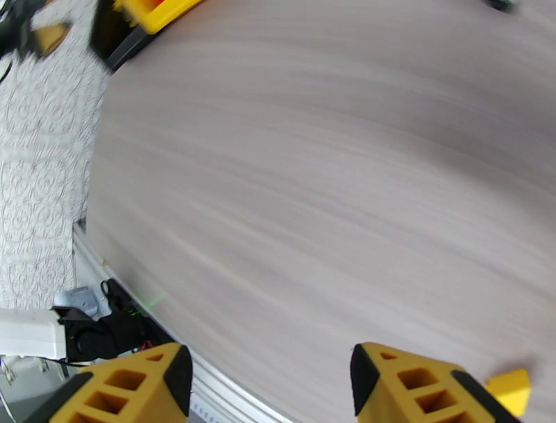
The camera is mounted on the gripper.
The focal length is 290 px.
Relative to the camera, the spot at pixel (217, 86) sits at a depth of 0.28 m.
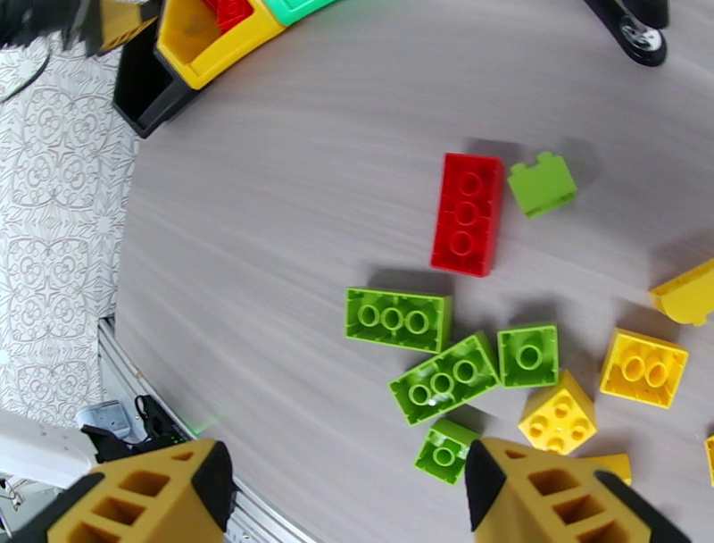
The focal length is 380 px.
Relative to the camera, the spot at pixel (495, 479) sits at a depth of 0.07 m.
